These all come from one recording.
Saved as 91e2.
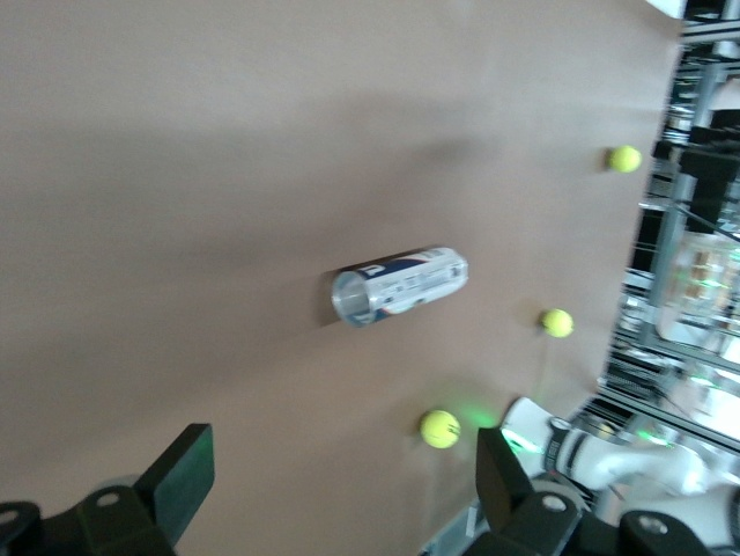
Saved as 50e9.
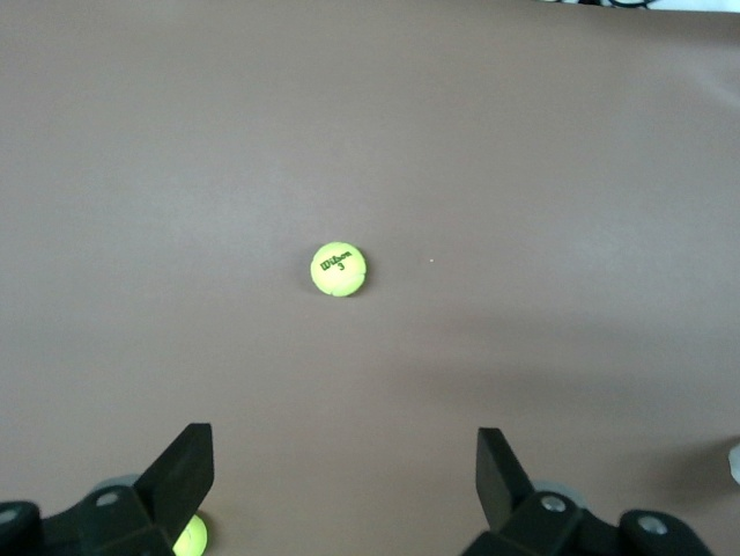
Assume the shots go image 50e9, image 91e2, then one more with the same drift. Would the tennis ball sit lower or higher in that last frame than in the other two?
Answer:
lower
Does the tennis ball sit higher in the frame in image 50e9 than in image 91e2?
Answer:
yes
